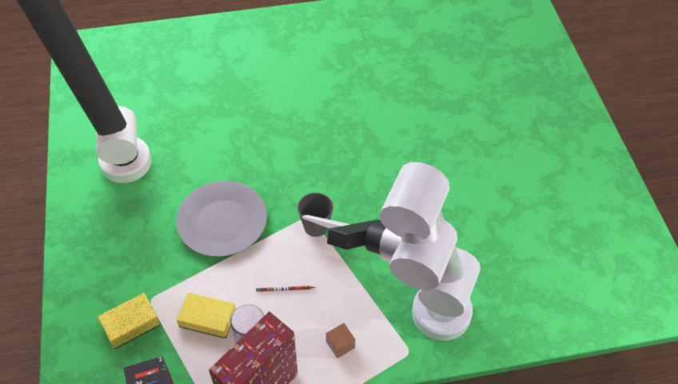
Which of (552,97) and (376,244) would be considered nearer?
(376,244)

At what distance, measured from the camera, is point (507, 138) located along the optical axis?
6.115 feet

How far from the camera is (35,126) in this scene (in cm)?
274.4

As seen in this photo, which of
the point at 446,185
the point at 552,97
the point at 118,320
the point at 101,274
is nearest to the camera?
the point at 446,185

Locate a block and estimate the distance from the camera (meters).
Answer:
(340,340), 1.510 meters

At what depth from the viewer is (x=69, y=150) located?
183.3 cm

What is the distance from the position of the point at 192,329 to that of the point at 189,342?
26mm

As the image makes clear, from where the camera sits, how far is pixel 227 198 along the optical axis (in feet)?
5.741

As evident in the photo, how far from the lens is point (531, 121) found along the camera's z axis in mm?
1897

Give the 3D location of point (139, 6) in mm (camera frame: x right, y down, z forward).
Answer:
(-802, -748, 3111)

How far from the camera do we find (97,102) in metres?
1.588

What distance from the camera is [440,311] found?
1479 millimetres

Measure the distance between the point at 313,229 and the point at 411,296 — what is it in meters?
0.251

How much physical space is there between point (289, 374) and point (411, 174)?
46.3 cm

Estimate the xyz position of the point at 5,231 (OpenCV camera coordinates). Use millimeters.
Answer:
(-1071, 127, 2488)

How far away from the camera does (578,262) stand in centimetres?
166.6

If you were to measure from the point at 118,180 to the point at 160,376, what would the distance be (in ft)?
1.828

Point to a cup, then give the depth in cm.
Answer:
(315, 209), 170.6 cm

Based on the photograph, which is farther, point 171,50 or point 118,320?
point 171,50
